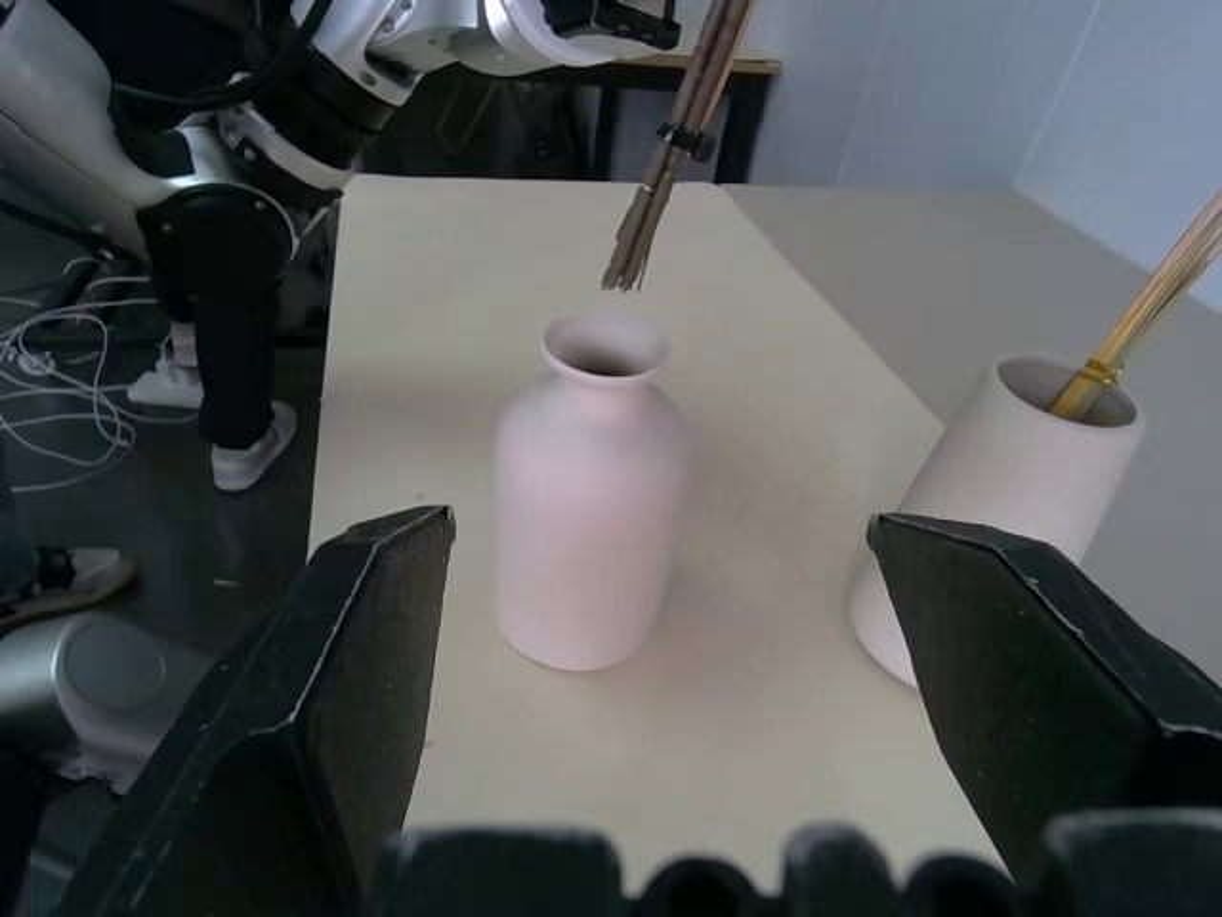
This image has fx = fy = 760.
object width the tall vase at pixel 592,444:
71 mm
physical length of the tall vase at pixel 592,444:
144 mm
